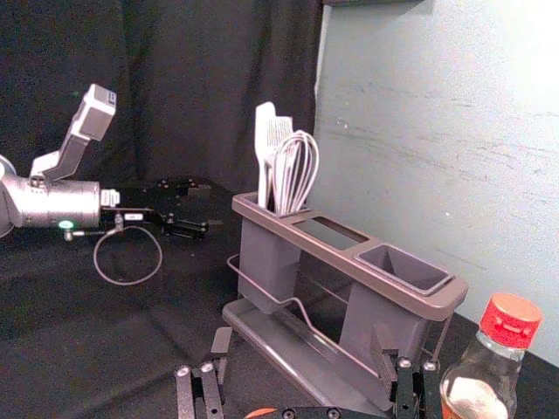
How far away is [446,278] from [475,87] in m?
0.586

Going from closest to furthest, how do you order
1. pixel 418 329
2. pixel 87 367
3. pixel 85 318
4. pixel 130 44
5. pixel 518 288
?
pixel 418 329, pixel 87 367, pixel 85 318, pixel 518 288, pixel 130 44

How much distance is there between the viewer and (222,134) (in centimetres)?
94.2

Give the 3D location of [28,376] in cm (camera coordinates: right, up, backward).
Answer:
(-24.4, -16.2, -33.2)

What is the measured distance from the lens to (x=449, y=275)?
263 mm

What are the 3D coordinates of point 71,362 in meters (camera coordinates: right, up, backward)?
(-0.213, -0.156, -0.349)

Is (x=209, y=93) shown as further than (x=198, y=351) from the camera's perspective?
Yes

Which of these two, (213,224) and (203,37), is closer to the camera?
(213,224)

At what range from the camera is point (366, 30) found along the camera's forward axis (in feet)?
2.716

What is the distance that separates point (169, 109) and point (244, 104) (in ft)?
0.658

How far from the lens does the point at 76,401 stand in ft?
1.024

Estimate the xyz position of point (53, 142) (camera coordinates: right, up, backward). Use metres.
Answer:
(-0.488, 0.147, -0.738)

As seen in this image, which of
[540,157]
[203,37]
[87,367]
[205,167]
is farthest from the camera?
[205,167]

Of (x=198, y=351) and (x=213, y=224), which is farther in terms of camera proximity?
(x=213, y=224)

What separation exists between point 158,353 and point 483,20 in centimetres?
78.6

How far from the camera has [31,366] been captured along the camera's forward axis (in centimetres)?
34.2

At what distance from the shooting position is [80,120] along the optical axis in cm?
33.3

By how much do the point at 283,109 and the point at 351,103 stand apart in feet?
0.614

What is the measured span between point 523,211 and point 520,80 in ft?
0.808

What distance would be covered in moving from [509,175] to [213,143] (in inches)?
27.47

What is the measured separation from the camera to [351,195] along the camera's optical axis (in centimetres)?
95.7

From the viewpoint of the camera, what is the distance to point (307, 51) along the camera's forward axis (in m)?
0.909

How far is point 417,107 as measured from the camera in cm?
77.7
